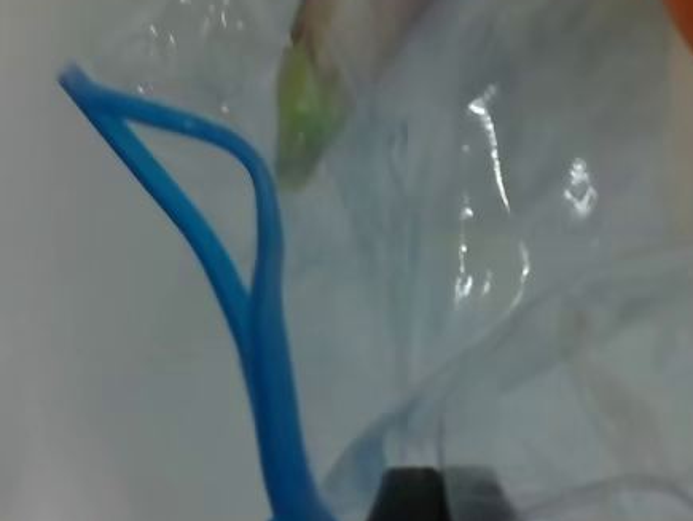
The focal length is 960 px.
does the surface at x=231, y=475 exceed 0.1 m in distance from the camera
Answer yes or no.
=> Yes.
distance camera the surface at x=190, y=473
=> 0.344 m, roughly.
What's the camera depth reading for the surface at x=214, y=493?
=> 0.336 m, roughly.
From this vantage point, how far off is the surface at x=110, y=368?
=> Its depth is about 0.373 m.
